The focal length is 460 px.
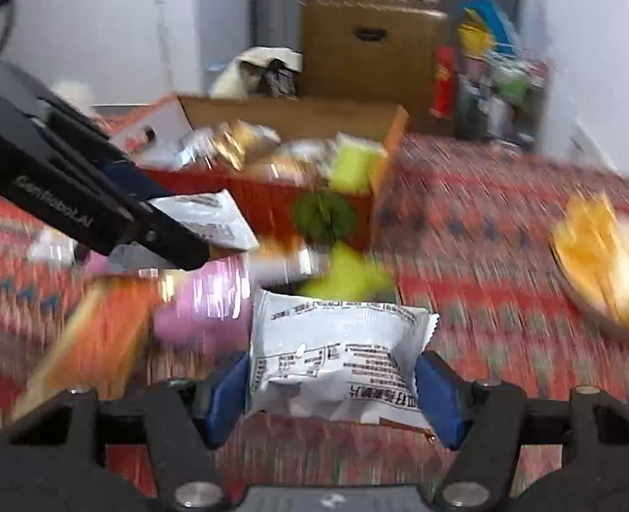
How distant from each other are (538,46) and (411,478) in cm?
225.9

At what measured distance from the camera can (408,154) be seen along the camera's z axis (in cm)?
58.1

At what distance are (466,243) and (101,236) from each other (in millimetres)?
338

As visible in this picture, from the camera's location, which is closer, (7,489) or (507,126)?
(7,489)

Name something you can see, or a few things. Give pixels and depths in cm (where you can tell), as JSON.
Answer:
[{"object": "brown box", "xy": [370, 51], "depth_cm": 110.7}, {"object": "red box", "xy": [284, 173]}]

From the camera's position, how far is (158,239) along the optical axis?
0.617 ft

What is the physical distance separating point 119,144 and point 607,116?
1.189 meters

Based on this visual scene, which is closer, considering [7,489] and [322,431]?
[7,489]

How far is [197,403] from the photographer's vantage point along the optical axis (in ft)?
0.315

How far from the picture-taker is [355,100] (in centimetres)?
117.5

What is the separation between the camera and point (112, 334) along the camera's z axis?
29.8 centimetres

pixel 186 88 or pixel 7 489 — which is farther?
pixel 186 88

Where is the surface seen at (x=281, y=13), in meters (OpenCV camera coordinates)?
(-0.328, -2.273, 3.855)

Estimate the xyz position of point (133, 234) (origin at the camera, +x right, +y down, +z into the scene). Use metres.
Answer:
(-0.074, -0.009, 0.175)

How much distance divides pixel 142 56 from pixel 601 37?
8.943ft

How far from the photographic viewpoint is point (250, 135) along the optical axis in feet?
1.841

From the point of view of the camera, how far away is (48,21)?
106.83 inches

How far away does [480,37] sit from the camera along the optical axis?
7.164ft
